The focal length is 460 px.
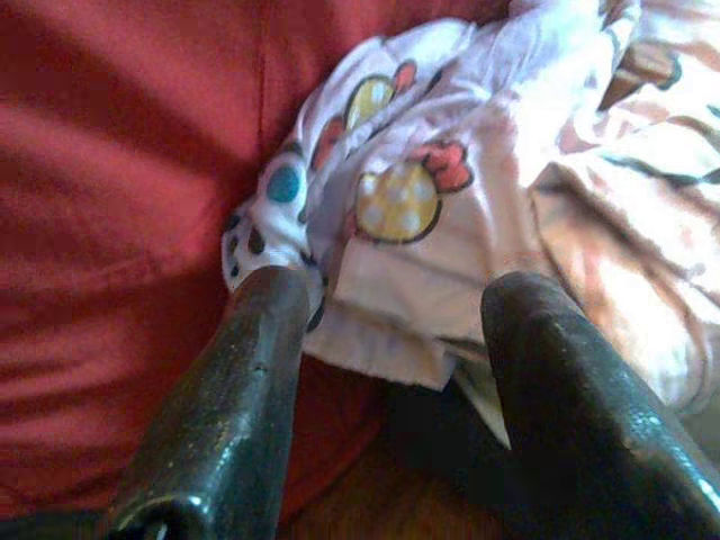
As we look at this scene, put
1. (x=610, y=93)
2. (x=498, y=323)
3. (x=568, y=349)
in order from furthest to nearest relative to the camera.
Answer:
(x=610, y=93)
(x=498, y=323)
(x=568, y=349)

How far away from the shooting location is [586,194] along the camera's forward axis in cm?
27.3

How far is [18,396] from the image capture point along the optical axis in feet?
0.860

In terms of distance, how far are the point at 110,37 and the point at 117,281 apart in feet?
0.444

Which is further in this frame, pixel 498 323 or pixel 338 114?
pixel 338 114

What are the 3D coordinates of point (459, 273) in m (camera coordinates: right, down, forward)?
(0.065, 0.002, 0.293)

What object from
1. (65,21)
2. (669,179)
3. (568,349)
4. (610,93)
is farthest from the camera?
(610,93)

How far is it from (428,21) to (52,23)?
0.377 metres

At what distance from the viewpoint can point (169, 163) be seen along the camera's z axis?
25.5 cm

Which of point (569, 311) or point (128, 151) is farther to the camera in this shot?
point (128, 151)

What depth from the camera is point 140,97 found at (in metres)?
0.216

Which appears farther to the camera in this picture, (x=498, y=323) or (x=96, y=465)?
(x=96, y=465)

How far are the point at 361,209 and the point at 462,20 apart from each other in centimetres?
32.1

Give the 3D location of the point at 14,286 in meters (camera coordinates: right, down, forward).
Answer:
(-0.167, 0.008, 0.218)

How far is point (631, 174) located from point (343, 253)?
7.44 inches

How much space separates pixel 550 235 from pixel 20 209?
0.276 metres

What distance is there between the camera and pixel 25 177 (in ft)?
0.623

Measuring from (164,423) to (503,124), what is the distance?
30.4 cm

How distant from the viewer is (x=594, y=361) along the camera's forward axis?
0.065 meters

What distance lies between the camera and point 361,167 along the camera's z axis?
1.067 feet

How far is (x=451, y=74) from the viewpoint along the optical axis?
0.368m

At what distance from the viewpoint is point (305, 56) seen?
32.6 centimetres

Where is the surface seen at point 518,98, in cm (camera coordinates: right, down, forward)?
(11.6, -12.6, 32.7)
